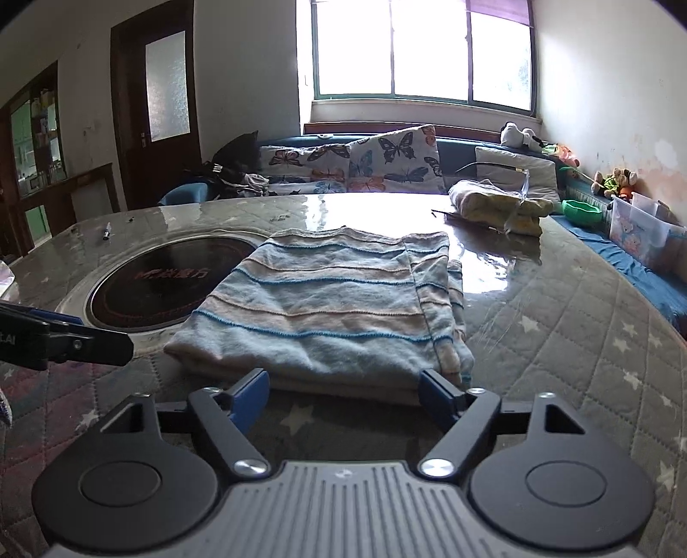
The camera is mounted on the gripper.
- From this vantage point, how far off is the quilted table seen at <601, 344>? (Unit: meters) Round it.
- Approx. 0.22 m.
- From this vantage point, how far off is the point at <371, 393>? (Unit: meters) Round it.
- Approx. 0.18 m.
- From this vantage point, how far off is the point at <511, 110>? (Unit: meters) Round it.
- Approx. 2.29 m.
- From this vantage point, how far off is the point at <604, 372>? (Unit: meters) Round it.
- Approx. 0.19 m.
